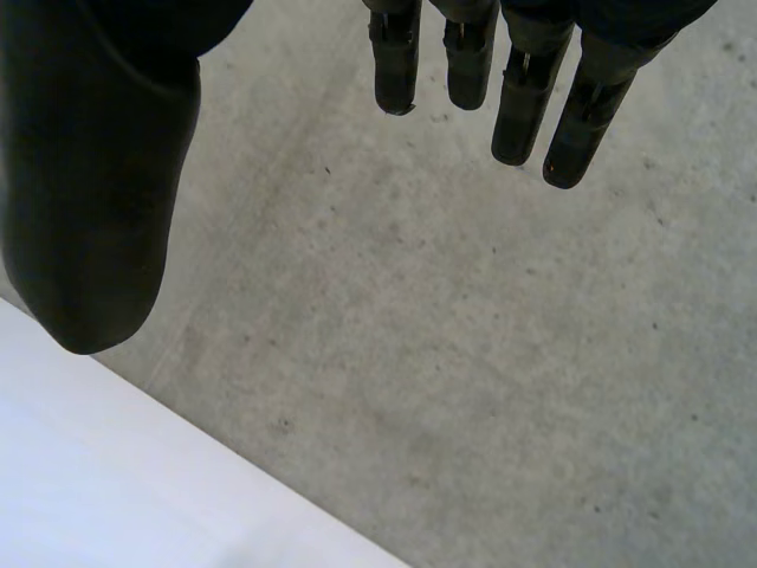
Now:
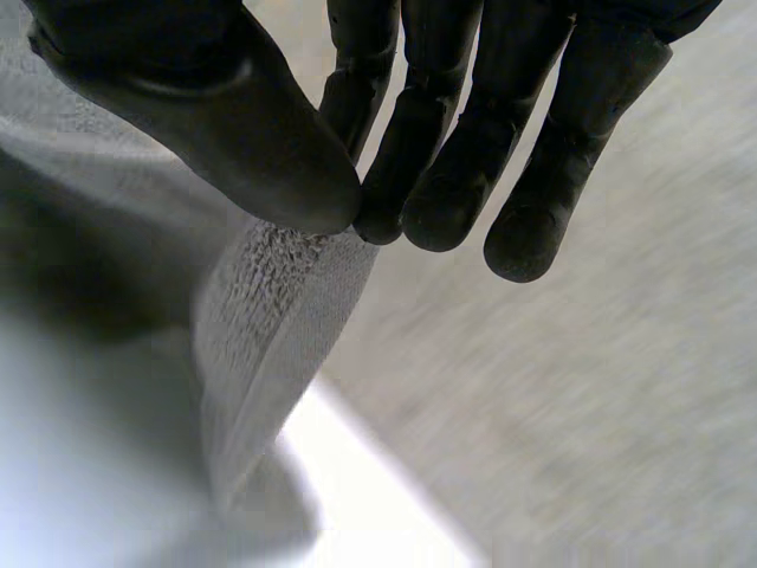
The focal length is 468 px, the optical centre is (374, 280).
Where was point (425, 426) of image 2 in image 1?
[298, 444]
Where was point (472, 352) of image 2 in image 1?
[327, 364]
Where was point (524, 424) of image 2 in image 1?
[385, 418]
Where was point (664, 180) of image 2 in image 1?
[457, 180]
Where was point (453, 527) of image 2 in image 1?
[342, 529]
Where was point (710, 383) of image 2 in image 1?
[523, 346]
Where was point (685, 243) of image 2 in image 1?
[483, 232]
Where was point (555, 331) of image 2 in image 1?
[395, 330]
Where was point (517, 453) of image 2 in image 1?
[385, 446]
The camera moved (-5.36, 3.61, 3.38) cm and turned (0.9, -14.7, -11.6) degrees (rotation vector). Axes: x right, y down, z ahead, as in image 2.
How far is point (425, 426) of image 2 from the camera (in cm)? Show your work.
Match in image 1: (298, 444)
Lens distortion: small
With the camera's turn undone = (298, 444) rotated by (-0.9, 14.7, 11.6) degrees = (386, 443)
Disparity in x = 386 − 425 = -39 px
Pixels from centre = 386 − 374 = 12 px
Depth = (focal length × move right − pixels from centre × move ahead) ÷ disparity = (468 × (-5.36) − 12 × 3.38) ÷ (-39) = (-2508.48 − 40.56) ÷ (-39) = -2549.04 ÷ (-39) = 65.4 cm
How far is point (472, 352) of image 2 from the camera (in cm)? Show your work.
Match in image 1: (327, 364)
Lens distortion: small
With the camera's turn undone = (327, 364) rotated by (-0.9, 14.7, 11.6) degrees = (430, 373)
Disparity in x = 430 − 472 = -42 px
Pixels from centre = 430 − 374 = 56 px
Depth = (focal length × move right − pixels from centre × move ahead) ÷ disparity = (468 × (-5.36) − 56 × 3.38) ÷ (-42) = (-2508.48 − 189.28) ÷ (-42) = -2697.76 ÷ (-42) = 64.2 cm
